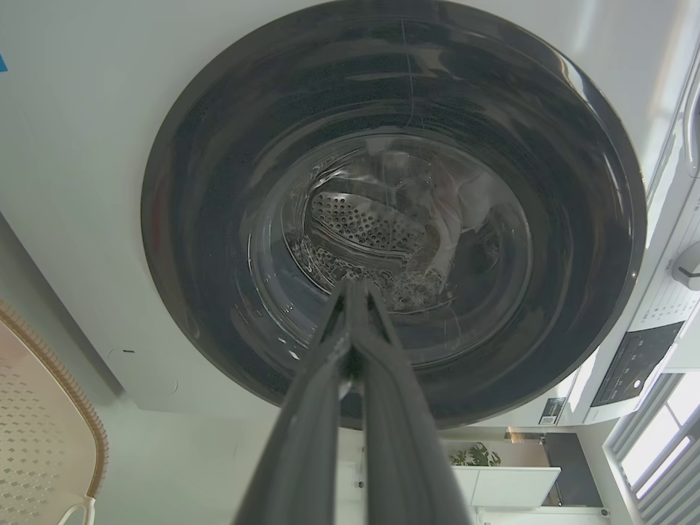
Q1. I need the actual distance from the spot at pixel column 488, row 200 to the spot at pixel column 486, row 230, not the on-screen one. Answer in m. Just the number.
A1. 0.034

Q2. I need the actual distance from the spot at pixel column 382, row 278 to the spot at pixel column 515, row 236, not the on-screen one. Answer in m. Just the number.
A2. 0.164

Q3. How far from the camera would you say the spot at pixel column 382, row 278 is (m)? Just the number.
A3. 0.450

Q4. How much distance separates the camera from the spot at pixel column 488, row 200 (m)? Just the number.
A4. 0.351

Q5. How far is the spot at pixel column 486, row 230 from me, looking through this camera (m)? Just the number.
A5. 0.370

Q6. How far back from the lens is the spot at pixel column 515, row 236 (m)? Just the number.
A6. 0.353

